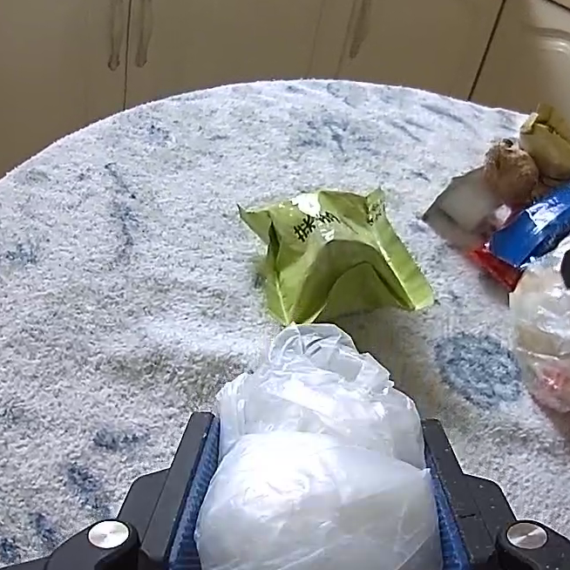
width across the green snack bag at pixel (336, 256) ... 6.0 cm
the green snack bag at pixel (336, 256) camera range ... 20.8 cm
